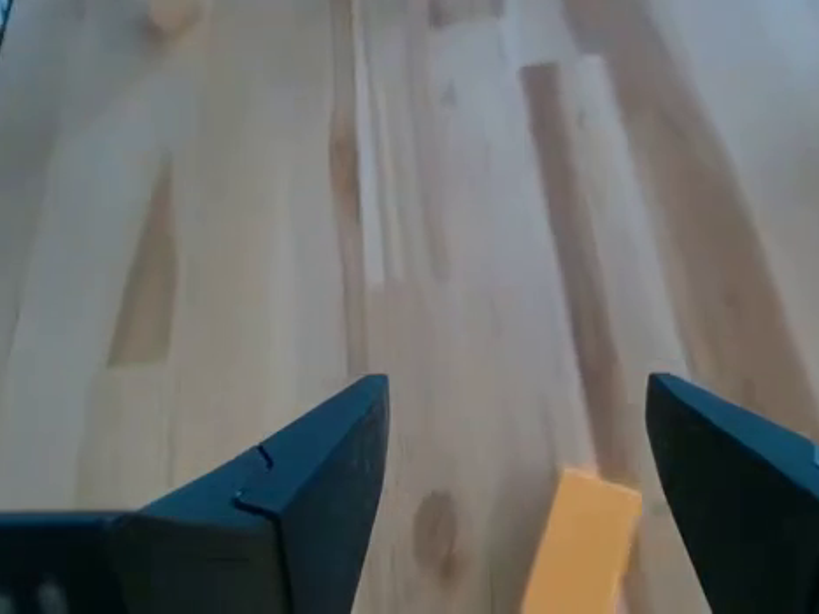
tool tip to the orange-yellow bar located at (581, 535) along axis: 6 cm.
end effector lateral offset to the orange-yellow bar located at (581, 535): Right 3 cm.
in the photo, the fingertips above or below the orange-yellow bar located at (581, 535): Above.
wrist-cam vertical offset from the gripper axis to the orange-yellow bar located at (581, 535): Down 9 cm.
